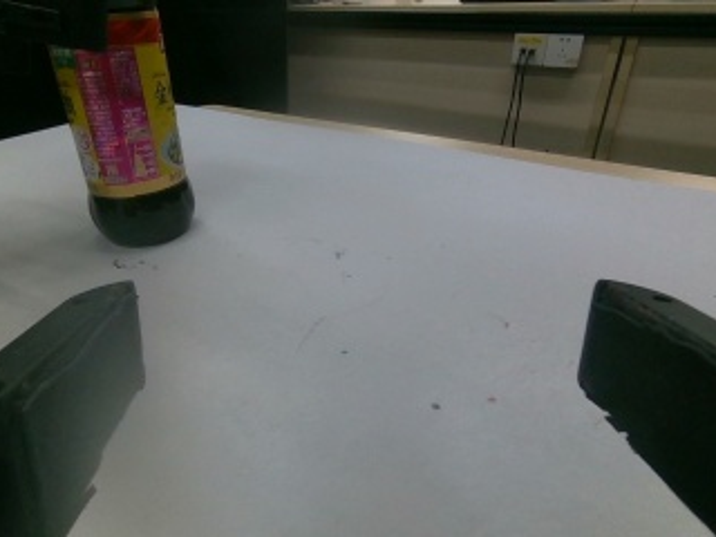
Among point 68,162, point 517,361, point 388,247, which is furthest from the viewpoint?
point 68,162

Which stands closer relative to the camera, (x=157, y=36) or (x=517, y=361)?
(x=517, y=361)

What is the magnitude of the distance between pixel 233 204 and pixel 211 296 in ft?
0.405

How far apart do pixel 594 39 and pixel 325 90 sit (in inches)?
32.46

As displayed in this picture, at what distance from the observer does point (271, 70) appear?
1.445m

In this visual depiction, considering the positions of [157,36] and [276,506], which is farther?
[157,36]

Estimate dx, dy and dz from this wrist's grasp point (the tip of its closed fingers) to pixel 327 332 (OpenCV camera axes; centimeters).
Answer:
(-1.4, 2.3, 11.4)

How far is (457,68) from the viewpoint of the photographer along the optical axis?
1.476m

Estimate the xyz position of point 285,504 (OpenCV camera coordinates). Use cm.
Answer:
(-2.3, 7.4, 15.1)

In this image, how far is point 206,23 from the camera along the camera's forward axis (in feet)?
4.098

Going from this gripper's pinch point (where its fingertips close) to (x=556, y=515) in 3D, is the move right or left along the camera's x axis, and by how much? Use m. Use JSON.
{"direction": "right", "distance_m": 0.060}

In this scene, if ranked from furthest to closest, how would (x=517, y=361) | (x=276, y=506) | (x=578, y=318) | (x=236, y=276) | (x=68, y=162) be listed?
(x=68, y=162) → (x=236, y=276) → (x=578, y=318) → (x=517, y=361) → (x=276, y=506)

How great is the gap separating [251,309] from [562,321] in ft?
0.490

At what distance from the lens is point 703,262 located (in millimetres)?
288

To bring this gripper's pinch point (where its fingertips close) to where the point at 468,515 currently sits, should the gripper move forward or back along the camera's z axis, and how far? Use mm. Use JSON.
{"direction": "forward", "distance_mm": 38}

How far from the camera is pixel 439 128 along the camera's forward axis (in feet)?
5.215

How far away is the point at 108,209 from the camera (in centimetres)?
28.0

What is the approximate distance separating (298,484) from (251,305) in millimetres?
107

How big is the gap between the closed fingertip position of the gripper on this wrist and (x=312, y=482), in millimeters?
79

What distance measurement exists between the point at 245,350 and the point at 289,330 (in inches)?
0.94

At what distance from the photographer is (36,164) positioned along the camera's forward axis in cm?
44.5

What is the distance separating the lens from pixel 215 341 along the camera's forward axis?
0.219m

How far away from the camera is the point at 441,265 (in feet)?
0.922

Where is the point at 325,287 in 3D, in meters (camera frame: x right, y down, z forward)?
(-0.018, 0.010, 0.259)

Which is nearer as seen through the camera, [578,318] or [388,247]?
[578,318]

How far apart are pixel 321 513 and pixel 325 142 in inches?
15.62

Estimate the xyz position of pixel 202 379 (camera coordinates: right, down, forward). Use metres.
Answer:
(-0.065, 0.046, 0.198)
